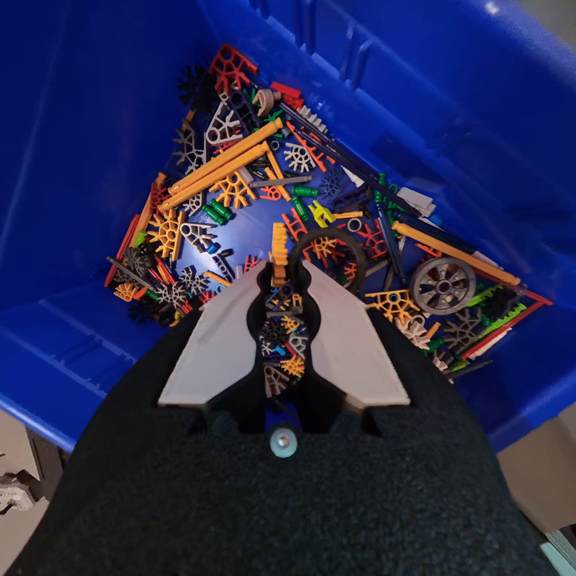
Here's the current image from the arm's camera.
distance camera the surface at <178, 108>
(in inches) Roughly 5.8 in from the viewpoint.
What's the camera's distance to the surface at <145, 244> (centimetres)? The depth is 17.7 cm.
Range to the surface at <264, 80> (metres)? Roughly 0.146 m.
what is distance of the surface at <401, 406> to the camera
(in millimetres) It's 62 mm away.
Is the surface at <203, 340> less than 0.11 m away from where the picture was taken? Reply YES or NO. YES
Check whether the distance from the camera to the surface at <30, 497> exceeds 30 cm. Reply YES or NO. YES
